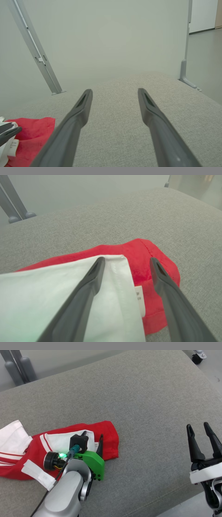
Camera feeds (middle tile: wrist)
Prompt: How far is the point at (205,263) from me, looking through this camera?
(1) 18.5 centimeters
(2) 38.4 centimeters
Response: 1

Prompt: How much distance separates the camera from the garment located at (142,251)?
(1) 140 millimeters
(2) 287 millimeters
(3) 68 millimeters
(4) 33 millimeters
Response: 1

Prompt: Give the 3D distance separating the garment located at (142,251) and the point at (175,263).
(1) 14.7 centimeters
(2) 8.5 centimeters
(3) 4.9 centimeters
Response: 2

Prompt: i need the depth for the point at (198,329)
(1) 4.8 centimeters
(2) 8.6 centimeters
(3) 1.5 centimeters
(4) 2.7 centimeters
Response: 1

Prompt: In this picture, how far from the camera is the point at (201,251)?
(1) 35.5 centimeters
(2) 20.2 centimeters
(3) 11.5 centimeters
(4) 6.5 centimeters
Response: 2

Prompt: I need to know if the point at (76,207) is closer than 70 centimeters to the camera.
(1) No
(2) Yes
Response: 2

